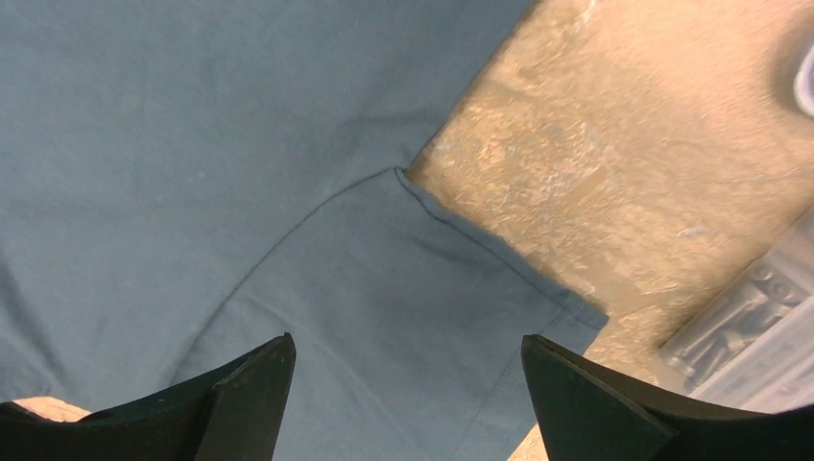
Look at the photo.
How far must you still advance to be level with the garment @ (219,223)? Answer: 4.8 centimetres.
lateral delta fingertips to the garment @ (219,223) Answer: Left by 7.8 centimetres.
